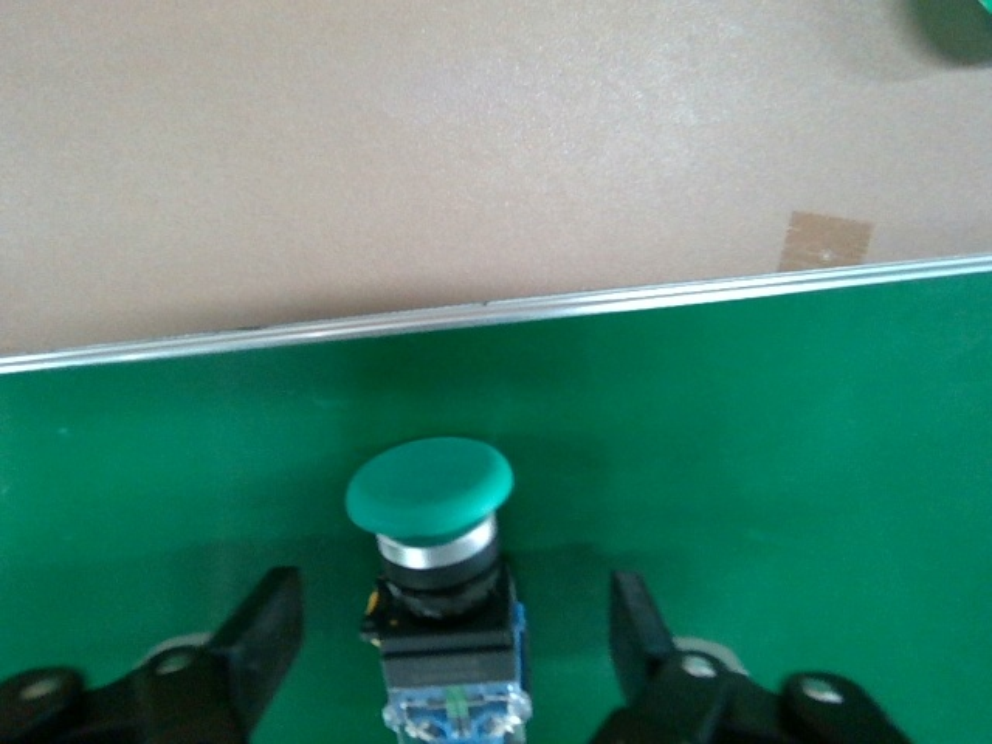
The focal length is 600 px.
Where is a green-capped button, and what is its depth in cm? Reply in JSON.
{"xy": [422, 492], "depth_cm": 14.7}
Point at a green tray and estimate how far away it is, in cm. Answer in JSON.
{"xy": [780, 456], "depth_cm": 15.6}
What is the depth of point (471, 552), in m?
0.144
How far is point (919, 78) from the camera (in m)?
0.195
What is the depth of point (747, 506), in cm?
15.9
